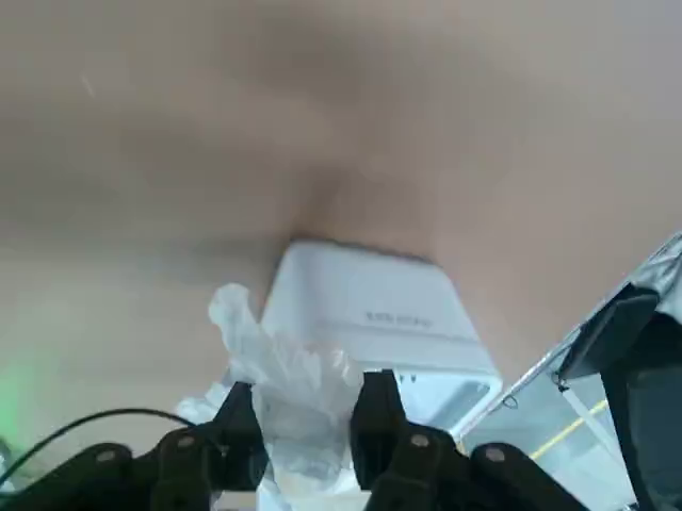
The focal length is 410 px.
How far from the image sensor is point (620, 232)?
35.9cm

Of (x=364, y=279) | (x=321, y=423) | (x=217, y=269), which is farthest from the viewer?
(x=217, y=269)

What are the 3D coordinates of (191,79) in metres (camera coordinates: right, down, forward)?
(-0.084, -0.100, 0.225)

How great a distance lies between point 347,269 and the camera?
29.2 centimetres

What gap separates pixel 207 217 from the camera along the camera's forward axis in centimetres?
28.6

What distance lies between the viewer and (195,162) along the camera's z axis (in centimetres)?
25.8

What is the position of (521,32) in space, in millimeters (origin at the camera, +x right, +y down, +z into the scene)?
(102, -131, 235)

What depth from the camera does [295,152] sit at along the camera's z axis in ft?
0.87

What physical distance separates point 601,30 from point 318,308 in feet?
0.77

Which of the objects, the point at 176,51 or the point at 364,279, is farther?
the point at 364,279

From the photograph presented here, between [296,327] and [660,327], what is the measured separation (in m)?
0.87

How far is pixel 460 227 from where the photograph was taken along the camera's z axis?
0.33m

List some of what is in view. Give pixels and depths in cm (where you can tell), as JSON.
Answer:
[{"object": "bin", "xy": [374, 319], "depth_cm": 25.8}, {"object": "used tissue", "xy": [290, 388]}]

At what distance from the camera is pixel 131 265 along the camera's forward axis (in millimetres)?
304

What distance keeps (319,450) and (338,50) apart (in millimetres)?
202

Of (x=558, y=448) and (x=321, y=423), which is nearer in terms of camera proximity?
(x=321, y=423)

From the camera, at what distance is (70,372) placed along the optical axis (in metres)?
0.38

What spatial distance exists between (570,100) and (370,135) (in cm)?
13.4
